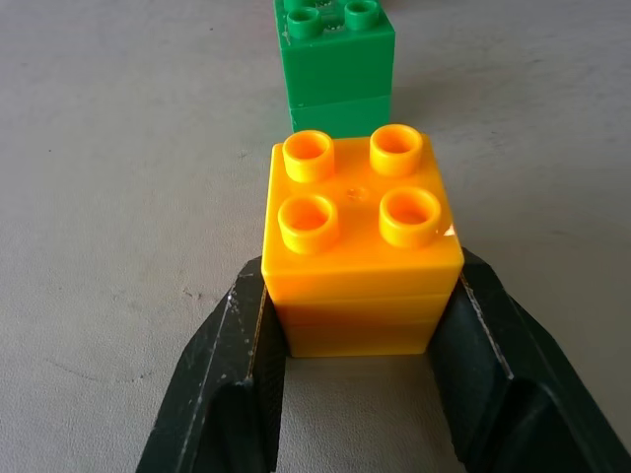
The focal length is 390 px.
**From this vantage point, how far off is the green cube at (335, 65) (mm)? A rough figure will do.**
114

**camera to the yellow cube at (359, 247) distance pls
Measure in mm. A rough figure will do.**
69

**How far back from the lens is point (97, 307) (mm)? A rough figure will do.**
100

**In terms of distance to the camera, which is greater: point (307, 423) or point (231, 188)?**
point (231, 188)

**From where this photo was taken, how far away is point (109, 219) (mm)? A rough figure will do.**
118

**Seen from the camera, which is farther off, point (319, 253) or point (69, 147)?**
point (69, 147)

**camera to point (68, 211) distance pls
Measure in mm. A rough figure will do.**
122

